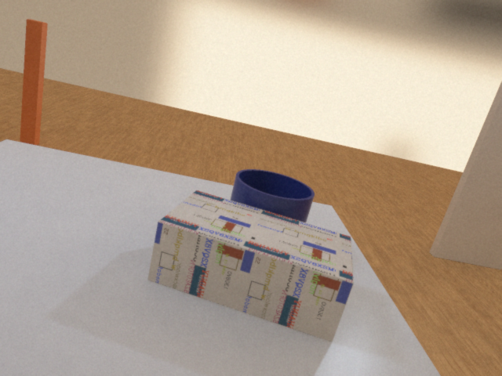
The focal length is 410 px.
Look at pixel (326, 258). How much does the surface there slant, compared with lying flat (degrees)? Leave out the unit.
0
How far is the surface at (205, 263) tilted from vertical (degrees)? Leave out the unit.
0
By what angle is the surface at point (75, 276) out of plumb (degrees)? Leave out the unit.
90
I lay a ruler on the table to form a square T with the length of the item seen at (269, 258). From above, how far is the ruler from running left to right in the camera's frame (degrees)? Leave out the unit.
82
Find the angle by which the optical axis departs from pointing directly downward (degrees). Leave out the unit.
72
